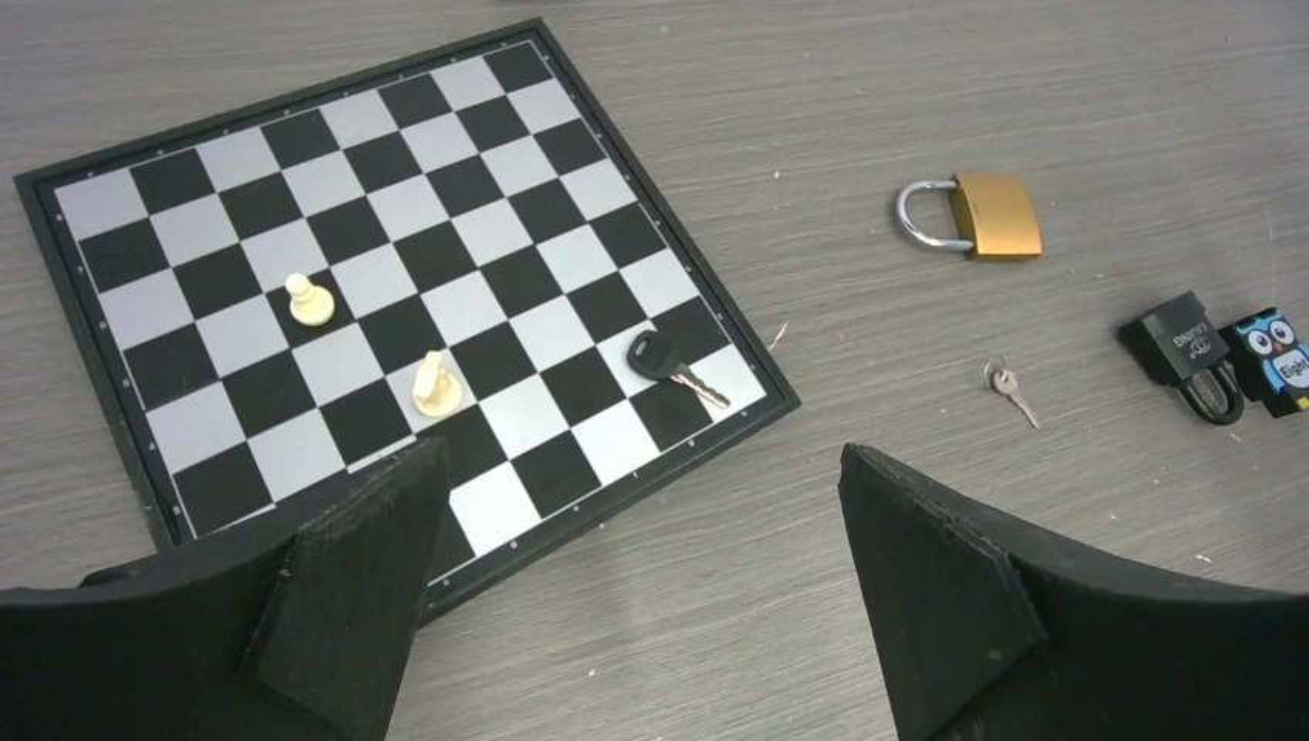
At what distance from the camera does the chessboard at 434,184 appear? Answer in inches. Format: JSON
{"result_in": 15.6}
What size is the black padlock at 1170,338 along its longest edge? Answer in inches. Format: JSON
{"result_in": 3.5}
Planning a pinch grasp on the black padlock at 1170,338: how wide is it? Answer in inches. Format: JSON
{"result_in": 2.0}
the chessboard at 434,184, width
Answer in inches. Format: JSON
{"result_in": 12.4}
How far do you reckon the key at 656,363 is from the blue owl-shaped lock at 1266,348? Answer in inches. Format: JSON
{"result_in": 16.9}
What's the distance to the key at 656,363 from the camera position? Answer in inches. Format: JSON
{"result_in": 14.6}
